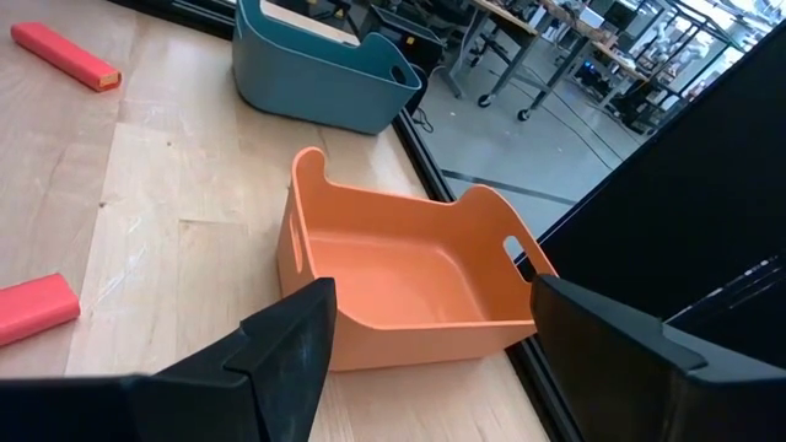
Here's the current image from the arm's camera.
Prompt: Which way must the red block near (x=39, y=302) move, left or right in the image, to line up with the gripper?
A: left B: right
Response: B

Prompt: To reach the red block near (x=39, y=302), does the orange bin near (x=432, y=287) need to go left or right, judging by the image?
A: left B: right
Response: A

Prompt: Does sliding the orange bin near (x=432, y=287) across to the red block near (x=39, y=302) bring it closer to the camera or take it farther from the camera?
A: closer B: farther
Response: A

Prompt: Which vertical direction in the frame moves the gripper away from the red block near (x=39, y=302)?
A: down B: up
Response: B

